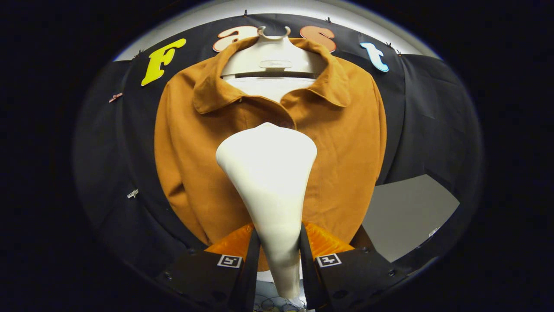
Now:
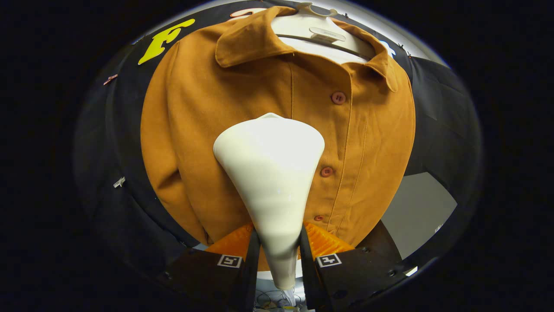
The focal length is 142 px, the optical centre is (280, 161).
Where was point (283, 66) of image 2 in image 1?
[238, 107]
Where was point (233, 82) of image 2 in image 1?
[208, 124]
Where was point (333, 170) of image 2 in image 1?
hidden
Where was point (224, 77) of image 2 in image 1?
[202, 121]
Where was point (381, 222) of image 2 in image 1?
[362, 227]
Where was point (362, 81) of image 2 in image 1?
[307, 105]
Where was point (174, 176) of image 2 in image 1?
[180, 187]
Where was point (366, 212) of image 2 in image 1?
[341, 219]
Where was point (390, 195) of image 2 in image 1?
[364, 202]
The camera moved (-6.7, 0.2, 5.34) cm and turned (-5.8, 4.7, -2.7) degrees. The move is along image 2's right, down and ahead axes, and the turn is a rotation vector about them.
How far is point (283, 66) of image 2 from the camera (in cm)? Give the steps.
Same point in image 1: (238, 107)
Lens distortion: too large to triangulate
Depth ~ 10.1 cm
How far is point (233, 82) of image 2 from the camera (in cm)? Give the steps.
Same point in image 1: (208, 124)
Lens distortion: too large to triangulate
Depth ~ 10.6 cm
